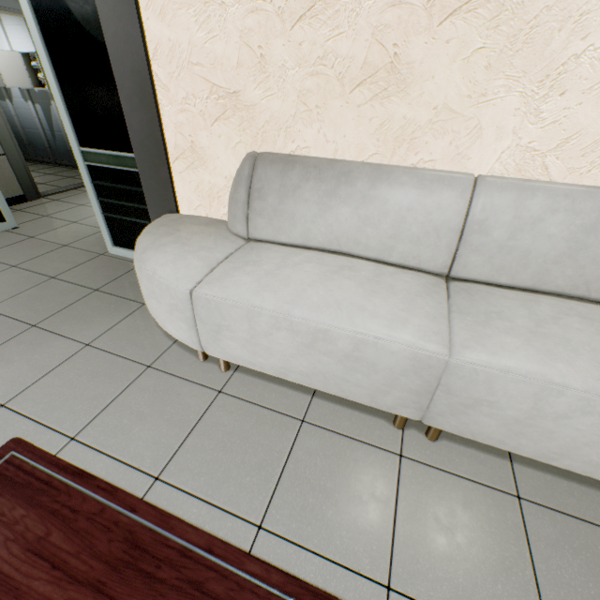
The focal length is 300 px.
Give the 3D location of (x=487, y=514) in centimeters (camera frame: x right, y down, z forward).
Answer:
(78, 89, 125)

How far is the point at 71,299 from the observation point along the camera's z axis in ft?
7.78

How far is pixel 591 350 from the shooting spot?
116cm

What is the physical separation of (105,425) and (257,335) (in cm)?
90

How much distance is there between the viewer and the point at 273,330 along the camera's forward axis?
1.41 metres

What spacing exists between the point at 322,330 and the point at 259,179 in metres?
1.02

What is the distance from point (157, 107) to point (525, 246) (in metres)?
2.32

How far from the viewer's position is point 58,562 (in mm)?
670

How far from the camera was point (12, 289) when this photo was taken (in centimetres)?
246

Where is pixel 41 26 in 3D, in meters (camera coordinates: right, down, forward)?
(-1.77, -1.88, 2.06)

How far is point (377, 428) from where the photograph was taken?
1.55 metres

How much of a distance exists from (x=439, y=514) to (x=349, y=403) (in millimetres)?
610

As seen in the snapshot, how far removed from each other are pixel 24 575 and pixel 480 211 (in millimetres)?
1974

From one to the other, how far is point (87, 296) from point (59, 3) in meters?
1.95

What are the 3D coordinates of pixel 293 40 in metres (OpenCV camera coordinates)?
(-0.03, -1.34, 1.55)

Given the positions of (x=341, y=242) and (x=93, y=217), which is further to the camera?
(x=93, y=217)

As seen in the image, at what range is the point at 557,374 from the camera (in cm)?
109

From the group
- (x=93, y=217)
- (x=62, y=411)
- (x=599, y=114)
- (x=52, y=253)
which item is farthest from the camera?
(x=93, y=217)

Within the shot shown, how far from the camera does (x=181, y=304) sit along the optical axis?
157cm

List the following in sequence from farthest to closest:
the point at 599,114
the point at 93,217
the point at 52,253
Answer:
1. the point at 93,217
2. the point at 52,253
3. the point at 599,114

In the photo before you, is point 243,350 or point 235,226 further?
point 235,226

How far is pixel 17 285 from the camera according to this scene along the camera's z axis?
250cm
